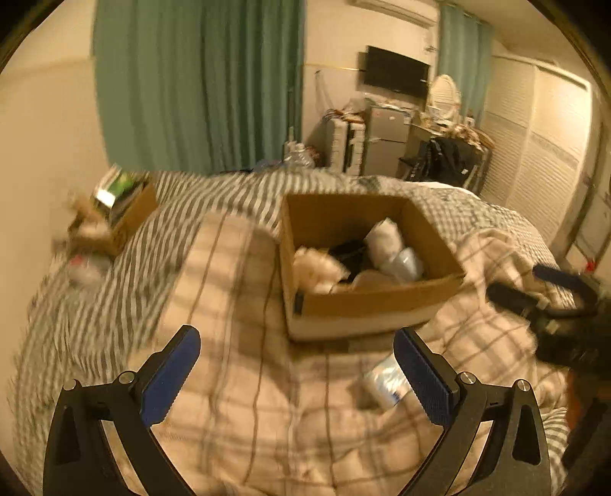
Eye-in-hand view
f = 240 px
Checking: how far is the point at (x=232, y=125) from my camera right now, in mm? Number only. 1935
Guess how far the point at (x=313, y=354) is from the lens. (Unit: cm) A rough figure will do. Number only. 26
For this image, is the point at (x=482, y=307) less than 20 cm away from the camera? no
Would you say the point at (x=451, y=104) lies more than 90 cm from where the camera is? yes
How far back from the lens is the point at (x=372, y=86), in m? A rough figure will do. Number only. 1.72
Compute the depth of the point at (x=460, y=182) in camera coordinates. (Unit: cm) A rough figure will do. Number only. 121
